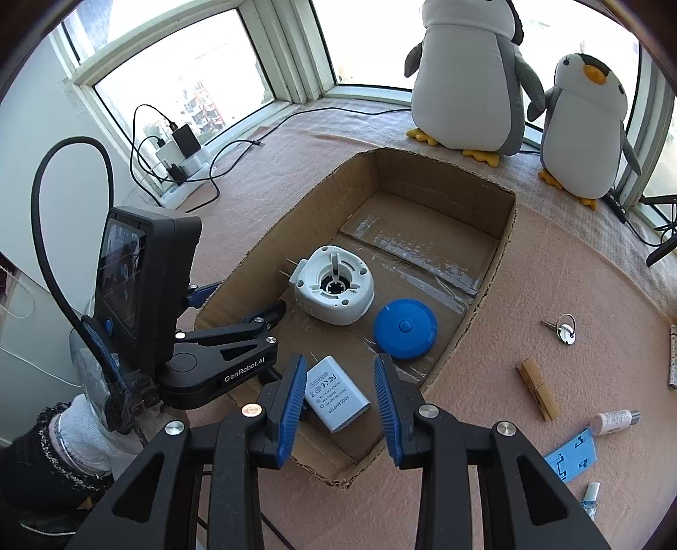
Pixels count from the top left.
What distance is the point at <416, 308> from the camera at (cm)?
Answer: ~20.1 cm
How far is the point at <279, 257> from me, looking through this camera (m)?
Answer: ~0.234 m
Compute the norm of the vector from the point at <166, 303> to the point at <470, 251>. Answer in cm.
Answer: ~24.5 cm
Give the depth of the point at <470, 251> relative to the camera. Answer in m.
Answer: ~0.227 m
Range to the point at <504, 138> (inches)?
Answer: ~10.0 in
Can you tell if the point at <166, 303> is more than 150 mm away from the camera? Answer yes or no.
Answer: no
